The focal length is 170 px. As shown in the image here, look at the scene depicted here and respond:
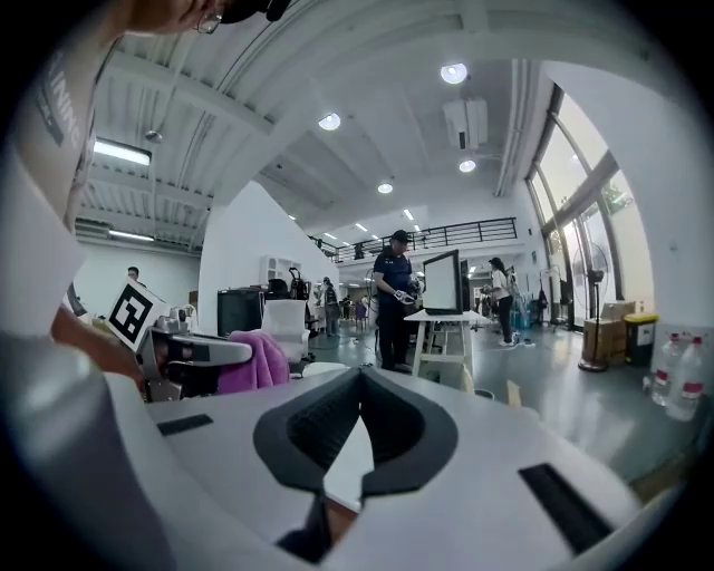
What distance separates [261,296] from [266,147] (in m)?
1.852

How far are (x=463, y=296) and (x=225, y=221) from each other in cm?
385.2

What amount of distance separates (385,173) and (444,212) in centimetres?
269.4

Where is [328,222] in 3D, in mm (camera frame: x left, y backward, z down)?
(1490, -7522, -2975)

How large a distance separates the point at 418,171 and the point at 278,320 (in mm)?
6707

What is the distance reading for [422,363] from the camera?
83.61 inches

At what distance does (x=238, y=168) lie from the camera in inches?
62.34

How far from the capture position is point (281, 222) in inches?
158.39

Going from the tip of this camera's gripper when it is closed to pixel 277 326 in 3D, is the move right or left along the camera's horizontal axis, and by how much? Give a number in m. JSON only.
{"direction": "left", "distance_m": 0.864}

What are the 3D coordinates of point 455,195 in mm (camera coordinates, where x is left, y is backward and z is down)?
(-3537, -5326, -3356)

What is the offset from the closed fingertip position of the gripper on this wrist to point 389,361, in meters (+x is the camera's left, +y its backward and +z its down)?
(-0.341, -1.692, 0.809)

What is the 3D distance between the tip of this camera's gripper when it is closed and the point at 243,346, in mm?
174

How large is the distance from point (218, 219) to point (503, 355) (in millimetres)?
5025

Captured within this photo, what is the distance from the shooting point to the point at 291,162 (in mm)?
4946

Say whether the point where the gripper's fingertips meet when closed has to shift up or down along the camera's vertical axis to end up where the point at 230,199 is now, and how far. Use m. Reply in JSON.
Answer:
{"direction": "up", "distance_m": 1.393}

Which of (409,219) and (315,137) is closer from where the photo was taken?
(315,137)

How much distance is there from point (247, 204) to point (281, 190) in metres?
3.707

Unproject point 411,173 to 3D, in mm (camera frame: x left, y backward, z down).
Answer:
(-1930, -5572, -4292)

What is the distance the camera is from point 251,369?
19.1 centimetres

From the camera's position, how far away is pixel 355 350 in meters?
2.957

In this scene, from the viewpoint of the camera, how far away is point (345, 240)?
796.6cm

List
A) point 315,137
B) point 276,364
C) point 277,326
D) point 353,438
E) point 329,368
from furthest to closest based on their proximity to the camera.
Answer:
point 315,137, point 277,326, point 329,368, point 353,438, point 276,364

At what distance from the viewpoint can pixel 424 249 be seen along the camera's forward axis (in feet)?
19.563

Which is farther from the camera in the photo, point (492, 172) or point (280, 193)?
point (280, 193)

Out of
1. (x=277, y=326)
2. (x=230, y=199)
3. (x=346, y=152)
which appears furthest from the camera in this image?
(x=346, y=152)

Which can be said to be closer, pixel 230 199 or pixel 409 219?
pixel 230 199

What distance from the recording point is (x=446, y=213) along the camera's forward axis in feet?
18.491
